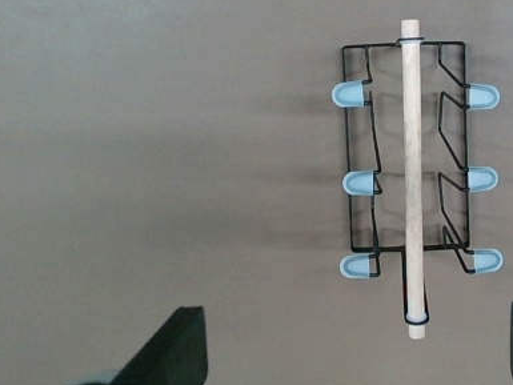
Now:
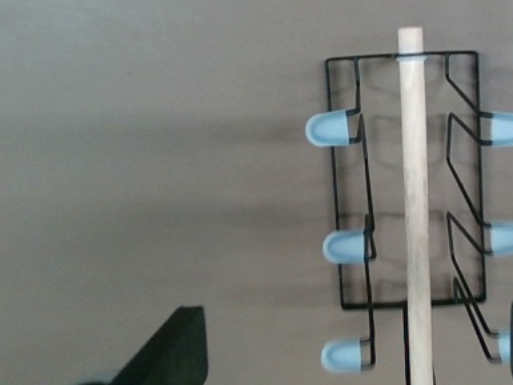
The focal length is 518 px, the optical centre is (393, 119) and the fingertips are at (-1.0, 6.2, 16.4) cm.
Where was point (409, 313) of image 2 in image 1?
[407, 229]
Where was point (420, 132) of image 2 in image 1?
[416, 94]
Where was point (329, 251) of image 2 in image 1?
[347, 186]
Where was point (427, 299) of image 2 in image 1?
[419, 220]
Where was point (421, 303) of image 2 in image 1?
[415, 221]
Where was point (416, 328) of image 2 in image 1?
[411, 240]
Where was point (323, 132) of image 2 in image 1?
[344, 96]
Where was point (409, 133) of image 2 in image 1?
[408, 95]
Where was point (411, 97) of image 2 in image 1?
[409, 70]
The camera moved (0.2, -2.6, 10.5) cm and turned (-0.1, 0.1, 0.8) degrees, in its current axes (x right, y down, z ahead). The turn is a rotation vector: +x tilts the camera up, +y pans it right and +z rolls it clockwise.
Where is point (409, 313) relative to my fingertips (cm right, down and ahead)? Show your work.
Same point in image 1: (407, 229)
Lens distortion: small
Corrected for the turn = (407, 229) rotated by (0.1, -0.1, -0.8) degrees = (408, 228)
Shift in y = 228 - 313 = -85 px
Pixels from centre = 228 - 119 = 109 px
Depth = (focal length · move down - pixels from centre · move ahead) / shift = (518 · (-2.6) - 109 · 10.5) / (-85) = (-1346.8 - 1144.5) / (-85) = -2491.3 / (-85) = 29.3 cm
Right of the camera = (x - centre x) · depth / focal length = (409 - 393) · 29.3 / 518 = 0.9 cm
Down from the camera = (y - centre y) · depth / focal length = (313 - 119) · 29.3 / 518 = 11.0 cm
Offset = (right, down, depth) - fingertips = (0.9, 11.0, 29.3) - (-1.0, 6.2, 16.4) = (1.9, 4.8, 12.9) cm
Between the fingers? no
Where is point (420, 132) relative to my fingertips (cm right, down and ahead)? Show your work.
Same point in image 1: (416, 94)
Lens distortion: small
Corrected for the turn = (416, 94) rotated by (0.1, -0.1, -0.8) degrees = (415, 93)
Shift in y = 93 - 132 = -39 px
Pixels from centre = 93 - 119 = -26 px
Depth = (focal length · move down - pixels from centre · move ahead) / shift = (518 · (-2.6) - (-26) · 10.5) / (-39) = (-1346.8 - (-273)) / (-39) = -1073.8 / (-39) = 27.5 cm
Right of the camera = (x - centre x) · depth / focal length = (420 - 393) · 27.5 / 518 = 1.4 cm
Down from the camera = (y - centre y) · depth / focal length = (132 - 119) · 27.5 / 518 = 0.7 cm
Offset = (right, down, depth) - fingertips = (1.4, 0.7, 27.5) - (-1.0, 6.2, 16.4) = (2.4, -5.5, 11.1) cm
Between the fingers? no
